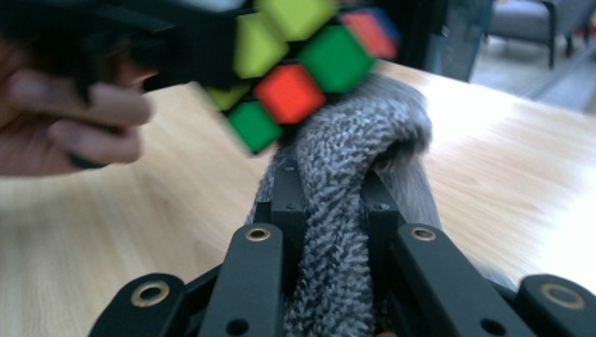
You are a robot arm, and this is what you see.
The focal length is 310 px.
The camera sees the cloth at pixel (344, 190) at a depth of 79mm.
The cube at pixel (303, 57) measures 16mm across.
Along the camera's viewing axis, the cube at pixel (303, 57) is 90mm out.
